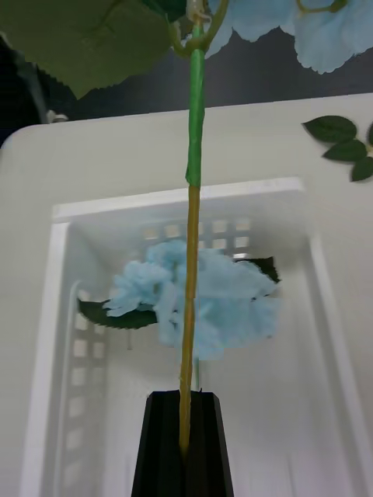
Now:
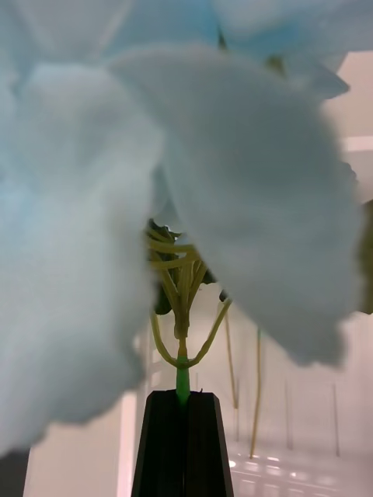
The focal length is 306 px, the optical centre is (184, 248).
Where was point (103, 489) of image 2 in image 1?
out of view
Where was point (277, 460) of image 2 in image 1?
out of view
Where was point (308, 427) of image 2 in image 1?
out of view
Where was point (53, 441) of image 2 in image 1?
out of view
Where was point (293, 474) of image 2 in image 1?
out of view
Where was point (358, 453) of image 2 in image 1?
out of view
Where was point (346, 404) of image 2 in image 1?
[302, 474]
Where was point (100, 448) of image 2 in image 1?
out of view
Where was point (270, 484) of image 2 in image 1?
out of view
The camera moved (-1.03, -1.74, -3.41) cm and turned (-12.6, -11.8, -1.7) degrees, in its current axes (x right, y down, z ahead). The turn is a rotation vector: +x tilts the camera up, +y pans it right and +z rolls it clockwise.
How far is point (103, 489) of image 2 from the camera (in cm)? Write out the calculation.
Match in image 1: out of view, so can't triangulate
Depth ≈ 39.5 cm
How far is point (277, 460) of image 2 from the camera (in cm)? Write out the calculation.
Match in image 1: out of view, so can't triangulate
Depth ≈ 33.9 cm
